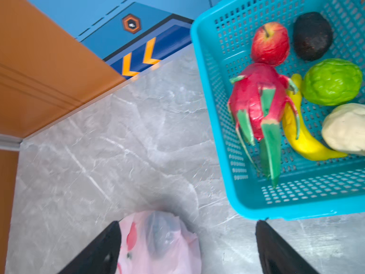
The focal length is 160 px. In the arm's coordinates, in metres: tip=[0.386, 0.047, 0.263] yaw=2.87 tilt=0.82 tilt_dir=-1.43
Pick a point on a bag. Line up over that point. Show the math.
Bag: pixel (157, 246)
Spot straight below the gripper: (227, 202)
Error right in the image ~ -0.121 m
Error up in the image ~ -0.069 m
Image right, in the arm's axes = (cos(yaw), sin(yaw)) = (cos(2.87), sin(2.87)) = (-0.963, 0.268)
Image up, in the arm's axes = (-sin(yaw), cos(yaw)) = (-0.268, -0.963)
Move = error right * image right + error up * image up = -0.121 * (-0.963, 0.268) + (-0.069) * (-0.268, -0.963) = (0.135, 0.034) m
Goal = tip + move = (0.386, 0.047) + (0.135, 0.034) = (0.521, 0.081) m
Length of the move = sqrt(0.135**2 + 0.034**2) = 0.139 m
Lined up before moving (within 0.02 m)? 0.139 >= 0.02, so no
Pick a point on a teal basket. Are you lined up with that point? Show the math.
Teal basket: pixel (220, 128)
Spot straight below the gripper: (227, 202)
Error right in the image ~ -0.004 m
Error up in the image ~ 0.103 m
Image right, in the arm's axes = (cos(yaw), sin(yaw)) = (cos(2.87), sin(2.87)) = (-0.963, 0.268)
Image up, in the arm's axes = (-sin(yaw), cos(yaw)) = (-0.268, -0.963)
Move = error right * image right + error up * image up = -0.004 * (-0.963, 0.268) + 0.103 * (-0.268, -0.963) = (-0.024, -0.100) m
Goal = tip + move = (0.386, 0.047) + (-0.024, -0.100) = (0.362, -0.053) m
Length of the move = sqrt((-0.024)**2 + (-0.100)**2) = 0.103 m
Lined up (within 0.02 m)? 0.103 >= 0.02, so no
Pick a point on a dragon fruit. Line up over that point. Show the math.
Dragon fruit: pixel (256, 103)
Spot straight below the gripper: (227, 202)
Error right in the image ~ 0.051 m
Error up in the image ~ 0.136 m
Image right, in the arm's axes = (cos(yaw), sin(yaw)) = (cos(2.87), sin(2.87)) = (-0.963, 0.268)
Image up, in the arm's axes = (-sin(yaw), cos(yaw)) = (-0.268, -0.963)
Move = error right * image right + error up * image up = 0.051 * (-0.963, 0.268) + 0.136 * (-0.268, -0.963) = (-0.086, -0.117) m
Goal = tip + move = (0.386, 0.047) + (-0.086, -0.117) = (0.300, -0.070) m
Length of the move = sqrt((-0.086)**2 + (-0.117)**2) = 0.145 m
Lined up before moving (within 0.02 m)? 0.145 >= 0.02, so no
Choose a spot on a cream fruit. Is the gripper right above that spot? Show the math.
Cream fruit: pixel (356, 131)
Spot straight below the gripper: (227, 202)
Error right in the image ~ 0.172 m
Error up in the image ~ 0.087 m
Image right, in the arm's axes = (cos(yaw), sin(yaw)) = (cos(2.87), sin(2.87)) = (-0.963, 0.268)
Image up, in the arm's axes = (-sin(yaw), cos(yaw)) = (-0.268, -0.963)
Move = error right * image right + error up * image up = 0.172 * (-0.963, 0.268) + 0.087 * (-0.268, -0.963) = (-0.189, -0.038) m
Goal = tip + move = (0.386, 0.047) + (-0.189, -0.038) = (0.197, 0.009) m
Length of the move = sqrt((-0.189)**2 + (-0.038)**2) = 0.193 m
Lined up (within 0.02 m)? 0.193 >= 0.02, so no
